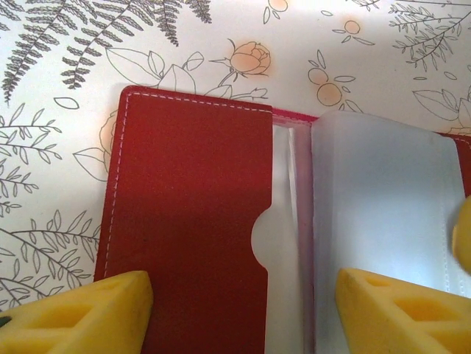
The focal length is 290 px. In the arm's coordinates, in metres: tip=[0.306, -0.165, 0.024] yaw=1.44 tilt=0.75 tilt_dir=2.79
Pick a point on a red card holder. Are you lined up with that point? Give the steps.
Red card holder: at (190, 193)
Going straight down, the gripper lands at: (240, 281)
Gap right in the picture ≈ -0.018 m
Gap up in the picture ≈ 0.030 m
Picture right, in the arm's axes = (cos(yaw), sin(yaw)) = (cos(1.44), sin(1.44)) = (0.130, 0.991)
Picture up, in the arm's axes = (-sin(yaw), cos(yaw)) = (-0.991, 0.130)
Move = gap right × picture right + gap up × picture up = -0.018 × (0.130, 0.991) + 0.030 × (-0.991, 0.130) = (-0.032, -0.014) m
New position = tip + move = (0.306, -0.165) + (-0.032, -0.014) = (0.274, -0.179) m
Distance to move = √((-0.032)² + (-0.014)²) = 0.035 m
Lined up (within 0.02 m)? 0.035 ≥ 0.02, so no
